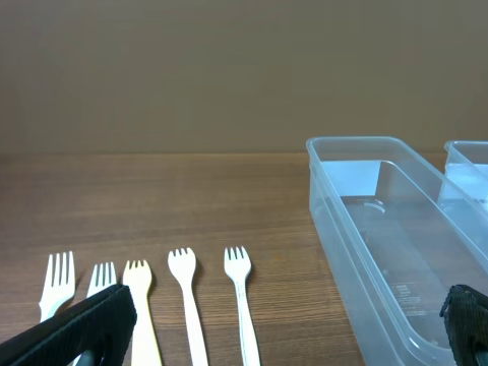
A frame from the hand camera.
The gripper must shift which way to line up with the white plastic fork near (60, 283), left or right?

Left.

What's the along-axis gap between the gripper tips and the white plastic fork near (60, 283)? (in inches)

Approximately 7.1 in.

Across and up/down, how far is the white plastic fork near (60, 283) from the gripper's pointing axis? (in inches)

Left by 9.2 in / down by 6.4 in.

